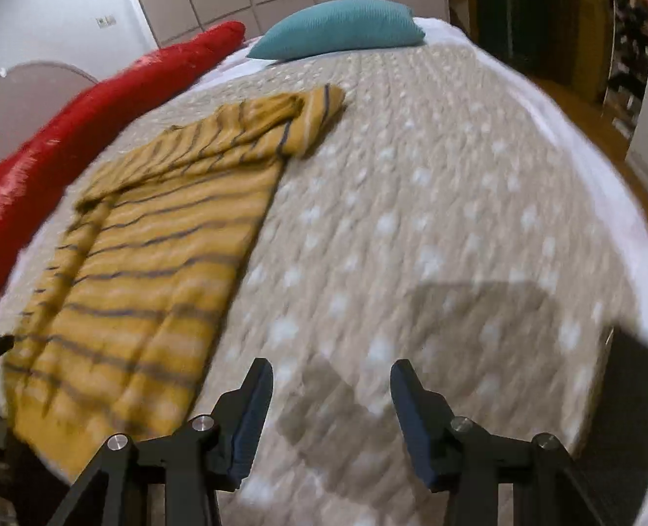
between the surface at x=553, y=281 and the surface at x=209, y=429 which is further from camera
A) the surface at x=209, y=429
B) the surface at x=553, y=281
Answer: B
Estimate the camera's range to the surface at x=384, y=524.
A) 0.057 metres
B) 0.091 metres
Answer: B
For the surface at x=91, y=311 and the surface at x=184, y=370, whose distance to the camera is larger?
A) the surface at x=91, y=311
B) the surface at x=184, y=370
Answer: A
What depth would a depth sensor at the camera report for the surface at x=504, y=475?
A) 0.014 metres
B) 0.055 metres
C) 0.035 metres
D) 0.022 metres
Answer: B
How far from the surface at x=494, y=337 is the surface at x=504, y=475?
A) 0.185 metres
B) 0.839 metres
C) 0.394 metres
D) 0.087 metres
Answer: D
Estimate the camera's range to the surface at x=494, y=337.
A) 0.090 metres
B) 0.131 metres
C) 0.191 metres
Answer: B
